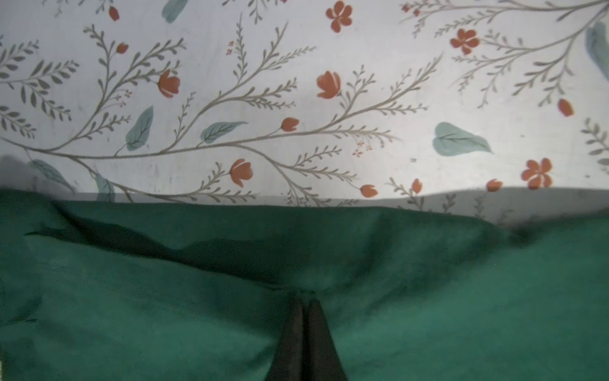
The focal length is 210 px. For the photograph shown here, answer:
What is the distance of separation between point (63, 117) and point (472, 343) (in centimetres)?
29.0

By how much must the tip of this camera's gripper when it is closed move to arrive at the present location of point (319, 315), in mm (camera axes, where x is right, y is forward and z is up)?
(7, -12, 6)

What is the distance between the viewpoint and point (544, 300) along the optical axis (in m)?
0.108

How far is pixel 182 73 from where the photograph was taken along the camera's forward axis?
0.141 m

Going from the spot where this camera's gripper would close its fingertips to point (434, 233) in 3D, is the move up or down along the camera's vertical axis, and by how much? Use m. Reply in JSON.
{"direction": "up", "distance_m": 0.029}

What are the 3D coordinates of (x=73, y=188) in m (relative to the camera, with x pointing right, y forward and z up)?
(-0.162, 0.149, 0.001)

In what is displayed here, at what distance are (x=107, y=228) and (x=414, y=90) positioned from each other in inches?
8.21

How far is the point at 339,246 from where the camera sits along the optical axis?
12.4cm

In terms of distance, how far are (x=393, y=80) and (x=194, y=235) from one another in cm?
14.9

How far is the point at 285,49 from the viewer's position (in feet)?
0.439

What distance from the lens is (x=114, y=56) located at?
146 millimetres

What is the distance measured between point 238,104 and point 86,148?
112 mm

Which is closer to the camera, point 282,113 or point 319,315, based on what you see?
point 319,315

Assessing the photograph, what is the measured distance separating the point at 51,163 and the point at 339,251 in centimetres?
20.7

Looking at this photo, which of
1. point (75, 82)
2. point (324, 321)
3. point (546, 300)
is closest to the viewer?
point (324, 321)

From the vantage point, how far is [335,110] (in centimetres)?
13.1

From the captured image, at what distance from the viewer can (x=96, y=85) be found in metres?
0.147

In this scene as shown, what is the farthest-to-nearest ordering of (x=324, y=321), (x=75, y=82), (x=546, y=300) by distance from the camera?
(x=75, y=82)
(x=546, y=300)
(x=324, y=321)

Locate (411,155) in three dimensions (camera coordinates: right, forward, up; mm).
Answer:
(63, 126, 19)

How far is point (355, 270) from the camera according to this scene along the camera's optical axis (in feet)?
0.397

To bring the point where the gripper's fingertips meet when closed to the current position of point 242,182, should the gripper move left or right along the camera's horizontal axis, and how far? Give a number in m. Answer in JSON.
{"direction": "left", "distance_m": 0.039}

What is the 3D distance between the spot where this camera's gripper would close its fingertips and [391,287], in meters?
0.052

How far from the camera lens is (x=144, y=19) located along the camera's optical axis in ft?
0.470

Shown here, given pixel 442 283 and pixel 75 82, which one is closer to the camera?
pixel 442 283

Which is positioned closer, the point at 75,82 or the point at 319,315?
the point at 319,315

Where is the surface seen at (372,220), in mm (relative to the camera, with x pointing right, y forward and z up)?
(39, 124, -16)
